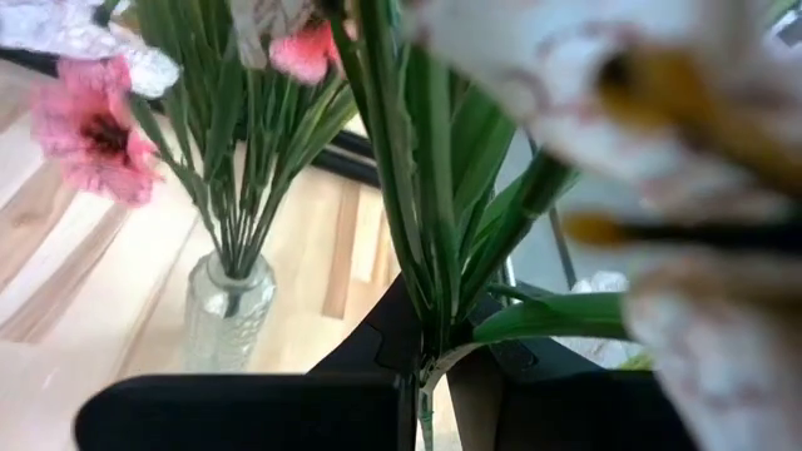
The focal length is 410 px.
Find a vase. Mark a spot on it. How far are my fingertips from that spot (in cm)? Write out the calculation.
Where the fingertips would meet: pixel (438, 292), depth ≈ 10.9 cm
Vase: pixel (229, 302), depth ≈ 25.6 cm
Ahead = object depth − fingertip depth = 25.6 − 10.9 = 14.7 cm
Right of the fingertips ≈ -11.6 cm
Down from the fingertips ≈ 3.2 cm
Straight-line distance = √(ahead² + right² + down²) = √(14.7² + (-11.6)² + 3.2²) = 19.0 cm
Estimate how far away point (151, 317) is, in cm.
33.6
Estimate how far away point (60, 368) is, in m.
0.29
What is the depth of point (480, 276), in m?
0.08
